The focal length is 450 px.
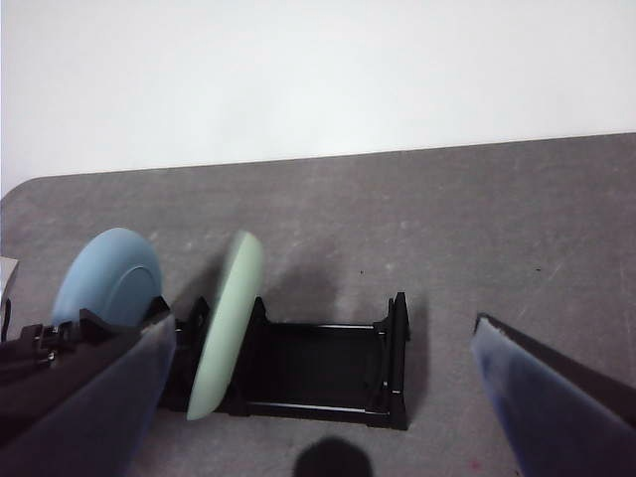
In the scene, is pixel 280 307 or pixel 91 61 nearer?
pixel 280 307

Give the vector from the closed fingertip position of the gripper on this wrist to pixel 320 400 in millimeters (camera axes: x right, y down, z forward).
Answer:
(-6, 153, 356)

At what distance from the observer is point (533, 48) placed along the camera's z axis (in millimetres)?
675

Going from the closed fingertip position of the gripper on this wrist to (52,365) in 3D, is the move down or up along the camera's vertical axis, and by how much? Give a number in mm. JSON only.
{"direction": "down", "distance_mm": 80}

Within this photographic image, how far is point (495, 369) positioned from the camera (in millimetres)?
118

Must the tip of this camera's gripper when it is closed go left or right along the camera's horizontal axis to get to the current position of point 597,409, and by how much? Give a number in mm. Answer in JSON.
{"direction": "right", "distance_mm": 50}

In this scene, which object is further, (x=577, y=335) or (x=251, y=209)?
(x=251, y=209)

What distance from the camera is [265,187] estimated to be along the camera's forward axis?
2.652ft

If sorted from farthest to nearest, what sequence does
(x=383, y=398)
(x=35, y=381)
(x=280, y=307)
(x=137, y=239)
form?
(x=280, y=307), (x=137, y=239), (x=383, y=398), (x=35, y=381)

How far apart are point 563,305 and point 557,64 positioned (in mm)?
384

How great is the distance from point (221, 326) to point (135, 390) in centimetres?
28.4

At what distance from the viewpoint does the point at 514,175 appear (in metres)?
0.71

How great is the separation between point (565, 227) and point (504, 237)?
8.1cm

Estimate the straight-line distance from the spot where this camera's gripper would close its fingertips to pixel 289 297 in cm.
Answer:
48.8

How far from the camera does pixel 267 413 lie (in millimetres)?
497

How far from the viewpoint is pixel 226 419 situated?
1.658ft

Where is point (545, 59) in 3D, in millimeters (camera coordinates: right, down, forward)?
(332, -270, 683)

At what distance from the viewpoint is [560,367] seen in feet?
0.32

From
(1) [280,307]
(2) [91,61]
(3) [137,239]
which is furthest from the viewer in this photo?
(2) [91,61]

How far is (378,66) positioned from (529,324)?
1.499ft

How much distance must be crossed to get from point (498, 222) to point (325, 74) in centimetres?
36.8

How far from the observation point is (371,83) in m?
0.75

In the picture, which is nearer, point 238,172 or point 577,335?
point 577,335

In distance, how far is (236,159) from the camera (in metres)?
0.89

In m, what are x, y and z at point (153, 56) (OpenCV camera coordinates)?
(-0.295, -0.311, 0.772)

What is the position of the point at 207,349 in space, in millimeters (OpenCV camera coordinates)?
(-100, 95, 379)

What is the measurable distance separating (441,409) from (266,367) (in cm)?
20.5
